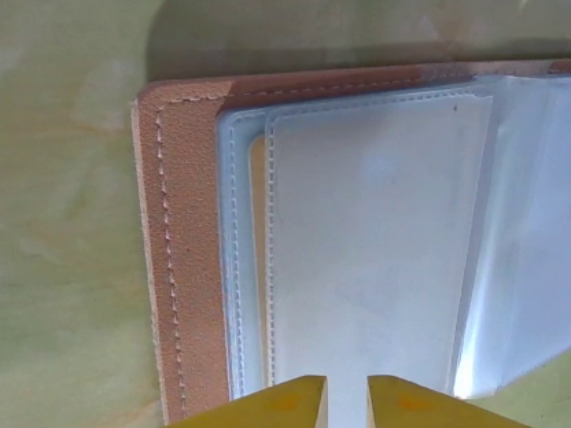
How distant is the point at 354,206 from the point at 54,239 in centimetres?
5.3

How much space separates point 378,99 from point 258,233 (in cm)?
3.4

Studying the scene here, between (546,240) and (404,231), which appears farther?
(546,240)

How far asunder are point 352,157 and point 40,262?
57 mm

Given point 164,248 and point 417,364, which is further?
point 417,364

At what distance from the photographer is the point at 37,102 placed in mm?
84

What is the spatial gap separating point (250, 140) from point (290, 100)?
12 mm

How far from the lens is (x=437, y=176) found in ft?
0.37

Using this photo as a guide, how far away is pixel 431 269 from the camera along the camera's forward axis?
12.2cm

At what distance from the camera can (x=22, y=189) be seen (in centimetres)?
8.7

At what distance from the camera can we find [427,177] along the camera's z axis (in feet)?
0.36

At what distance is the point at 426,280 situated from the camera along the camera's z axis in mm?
123

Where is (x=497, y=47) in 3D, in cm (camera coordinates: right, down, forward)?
(5.1, -4.0, 12.3)

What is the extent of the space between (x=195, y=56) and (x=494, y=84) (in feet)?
0.22

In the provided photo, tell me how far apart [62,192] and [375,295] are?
0.217 ft

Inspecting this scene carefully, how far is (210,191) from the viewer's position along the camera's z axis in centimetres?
9.8

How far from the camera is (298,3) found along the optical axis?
0.10 metres

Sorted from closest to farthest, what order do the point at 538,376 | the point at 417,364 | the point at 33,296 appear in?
the point at 33,296, the point at 417,364, the point at 538,376

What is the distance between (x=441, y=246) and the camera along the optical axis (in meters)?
0.12

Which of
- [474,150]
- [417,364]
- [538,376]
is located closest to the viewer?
[474,150]

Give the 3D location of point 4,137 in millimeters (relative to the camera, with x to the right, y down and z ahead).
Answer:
(-41, -11, 83)

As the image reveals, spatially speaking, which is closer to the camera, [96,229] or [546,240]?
[96,229]

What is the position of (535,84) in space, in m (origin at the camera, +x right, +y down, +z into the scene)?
(0.059, -0.030, 0.120)
